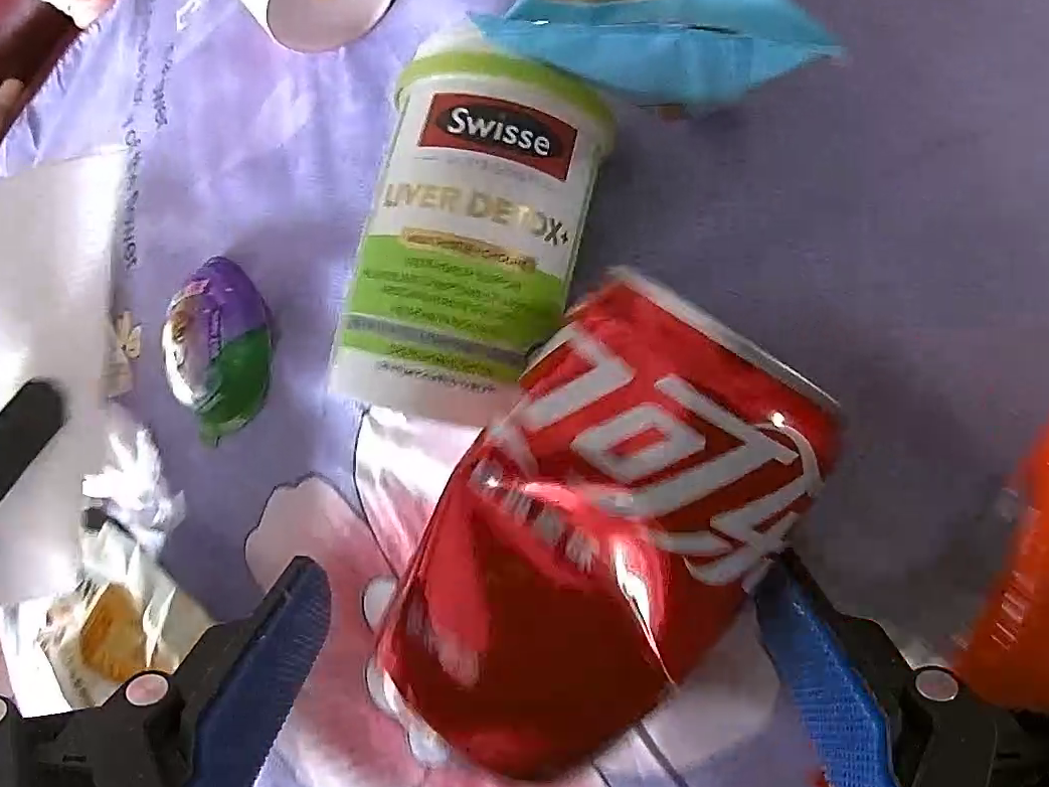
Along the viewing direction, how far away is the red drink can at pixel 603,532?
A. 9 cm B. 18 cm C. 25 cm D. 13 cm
A. 9 cm
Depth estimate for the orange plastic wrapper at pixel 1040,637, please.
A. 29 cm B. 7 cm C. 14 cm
B. 7 cm
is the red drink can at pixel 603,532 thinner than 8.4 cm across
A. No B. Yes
B. Yes
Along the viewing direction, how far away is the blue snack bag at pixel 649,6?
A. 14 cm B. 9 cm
B. 9 cm
